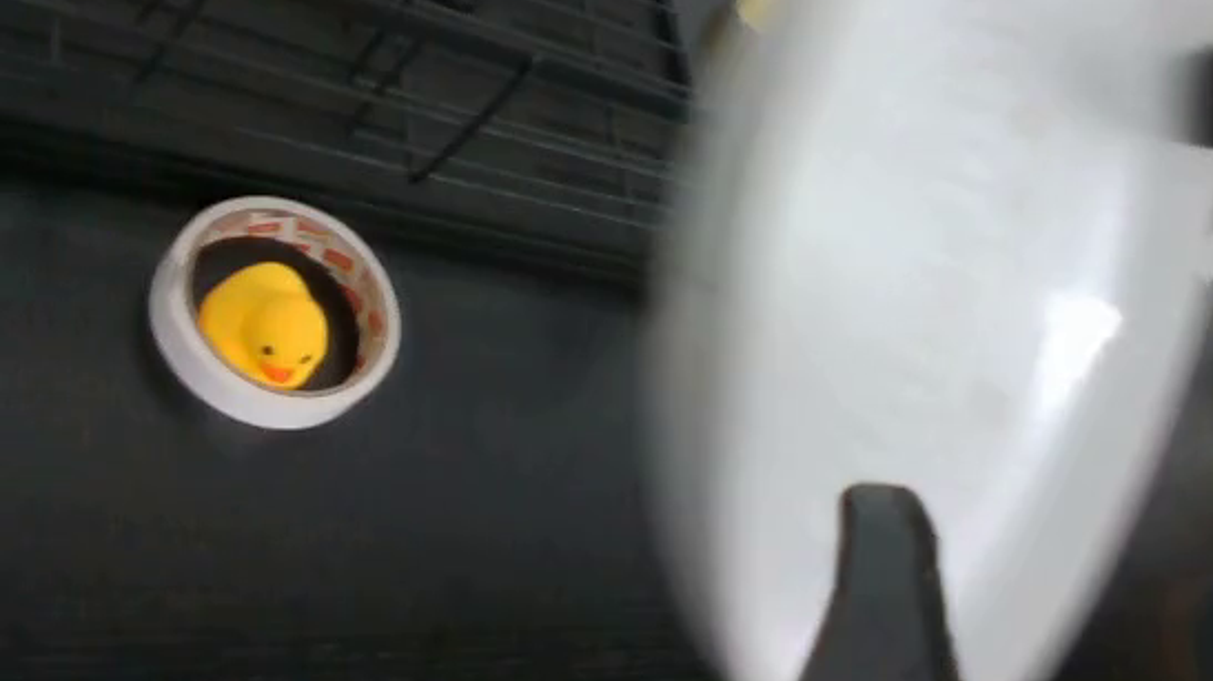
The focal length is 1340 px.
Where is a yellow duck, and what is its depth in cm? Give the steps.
Pixel: (262, 324)
Opposite edges: (224, 281), (312, 369)
Size in pixels = √((312 − 224)² + (369 − 281)²) = 124 px
Real size ≈ 4.9 cm
Depth = focal length × real size / size in pixels = 1340 × 4.9 / 124 = 53.0 cm
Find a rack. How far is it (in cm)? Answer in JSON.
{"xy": [426, 87], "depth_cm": 66.0}
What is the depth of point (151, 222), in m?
0.529
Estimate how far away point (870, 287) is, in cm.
27.5
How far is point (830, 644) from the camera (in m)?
0.084
